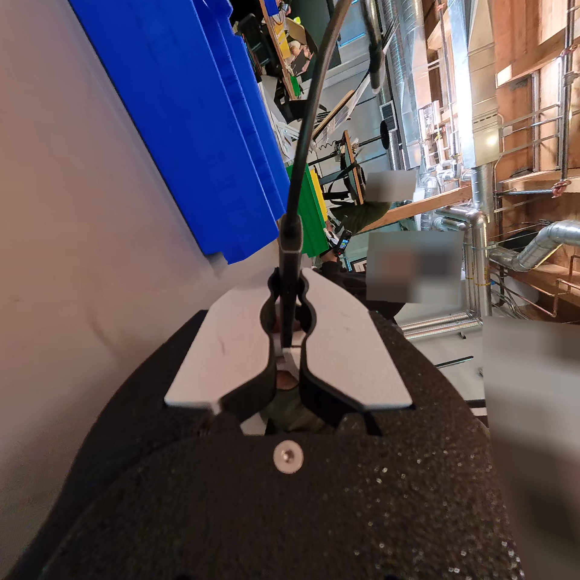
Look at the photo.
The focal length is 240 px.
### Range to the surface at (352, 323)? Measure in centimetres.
Roughly 8.8 centimetres.

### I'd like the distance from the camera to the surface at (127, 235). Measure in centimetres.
Roughly 20.1 centimetres.

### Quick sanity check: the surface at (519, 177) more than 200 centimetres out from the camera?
Yes.

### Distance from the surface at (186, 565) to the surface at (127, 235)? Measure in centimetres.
Roughly 22.1 centimetres.

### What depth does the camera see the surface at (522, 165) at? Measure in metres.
Roughly 3.277 metres.

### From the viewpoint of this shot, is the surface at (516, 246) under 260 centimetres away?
No.

